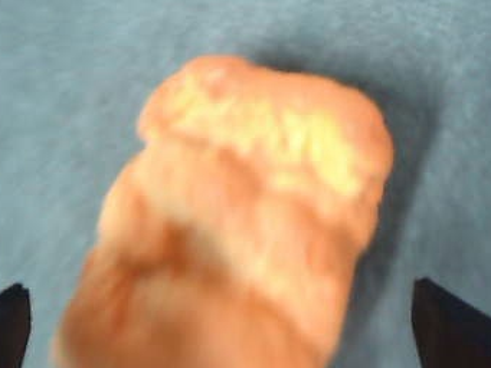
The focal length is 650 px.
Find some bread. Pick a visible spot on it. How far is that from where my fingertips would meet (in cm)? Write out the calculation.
Where the fingertips would meet: at (225, 302), depth ≈ 12.3 cm
Bread: at (197, 337), depth ≈ 12.3 cm
Ahead = object depth - fingertip depth = 12.3 - 12.3 = 0.0 cm
Right of the fingertips ≈ -0.5 cm
Down from the fingertips ≈ 0.6 cm
Total distance = √(ahead² + right² + down²) = √(0.0² + (-0.5)² + 0.6²) = 0.8 cm
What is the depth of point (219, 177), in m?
0.130
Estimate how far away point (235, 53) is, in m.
0.169
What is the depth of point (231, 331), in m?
0.123
